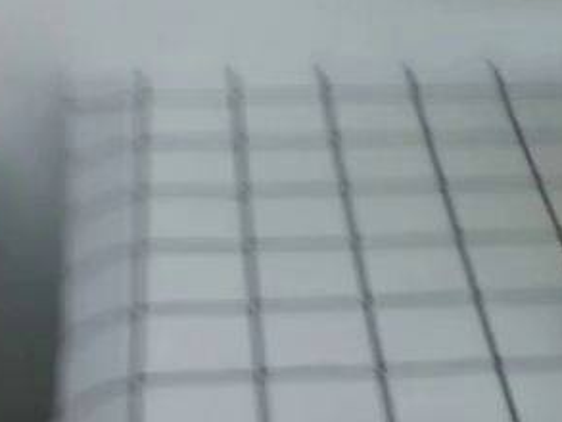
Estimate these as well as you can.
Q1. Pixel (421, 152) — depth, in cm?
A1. around 59.8 cm

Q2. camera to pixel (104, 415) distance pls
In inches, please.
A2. around 18.1 in

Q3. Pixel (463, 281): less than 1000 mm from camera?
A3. yes

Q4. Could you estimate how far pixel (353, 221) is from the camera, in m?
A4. around 0.553 m

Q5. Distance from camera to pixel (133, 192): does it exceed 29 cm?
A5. yes

